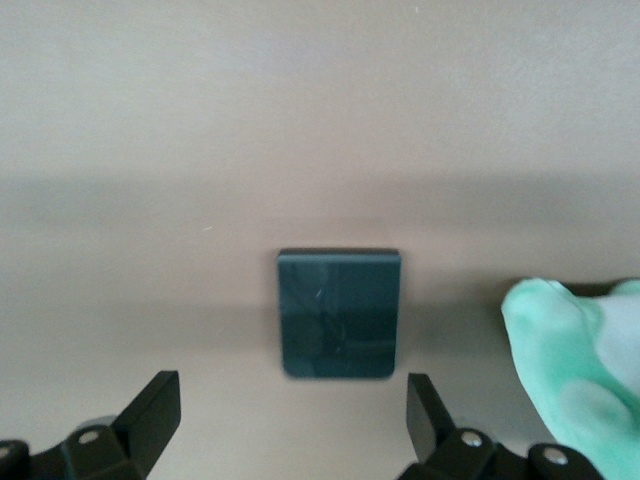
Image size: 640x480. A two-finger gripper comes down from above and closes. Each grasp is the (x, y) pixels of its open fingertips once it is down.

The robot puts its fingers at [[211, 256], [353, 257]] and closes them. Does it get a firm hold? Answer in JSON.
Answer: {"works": false, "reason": "finger_hits_object"}

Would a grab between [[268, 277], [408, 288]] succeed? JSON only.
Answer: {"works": true}

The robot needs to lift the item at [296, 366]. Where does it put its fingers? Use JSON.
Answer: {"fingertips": [[268, 316], [407, 317]]}

